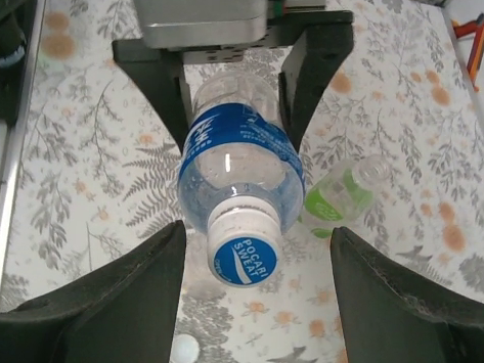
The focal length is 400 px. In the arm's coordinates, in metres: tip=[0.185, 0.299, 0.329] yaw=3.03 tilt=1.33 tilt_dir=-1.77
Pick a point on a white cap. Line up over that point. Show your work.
White cap: pixel (244, 235)
Going straight down, the gripper lands at: (254, 238)
Offset right in the image ~ -0.004 m
Offset up in the image ~ 0.001 m
Image right, in the arm's axes = (cos(yaw), sin(yaw)) = (cos(3.03), sin(3.03)) = (-0.994, 0.111)
Image up, in the arm's axes = (-sin(yaw), cos(yaw)) = (-0.111, -0.994)
Move = offset right * image right + offset up * image up = -0.004 * (-0.994, 0.111) + 0.001 * (-0.111, -0.994) = (0.004, -0.001) m
Goal = tip + move = (0.185, 0.299) + (0.004, -0.001) = (0.189, 0.298) m
Distance to move = sqrt(0.004**2 + (-0.001)**2) = 0.004 m
Lined up to begin with (within 0.02 m)? 0.004 < 0.02, so yes
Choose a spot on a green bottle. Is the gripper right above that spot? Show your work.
Green bottle: pixel (344, 194)
Going straight down, the gripper lands at: (254, 238)
Offset right in the image ~ 0.158 m
Offset up in the image ~ 0.122 m
Image right, in the arm's axes = (cos(yaw), sin(yaw)) = (cos(3.03), sin(3.03)) = (-0.994, 0.111)
Image up, in the arm's axes = (-sin(yaw), cos(yaw)) = (-0.111, -0.994)
Move = offset right * image right + offset up * image up = 0.158 * (-0.994, 0.111) + 0.122 * (-0.111, -0.994) = (-0.171, -0.104) m
Goal = tip + move = (0.185, 0.299) + (-0.171, -0.104) = (0.014, 0.195) m
Distance to move = sqrt((-0.171)**2 + (-0.104)**2) = 0.200 m
Lined up (within 0.02 m)? 0.200 >= 0.02, so no
